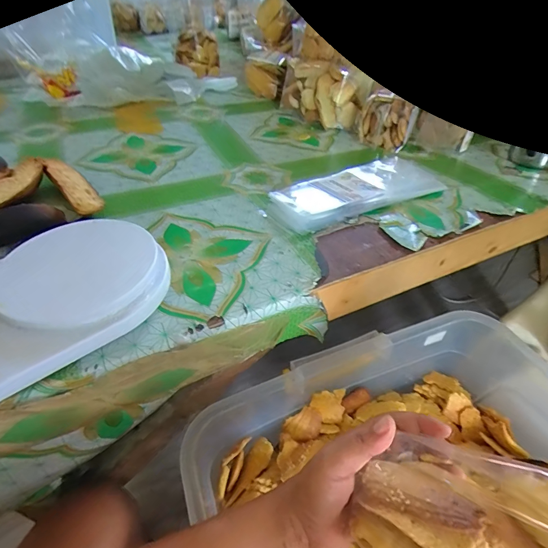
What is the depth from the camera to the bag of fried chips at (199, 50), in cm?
82.1
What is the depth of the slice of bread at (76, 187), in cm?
45.9
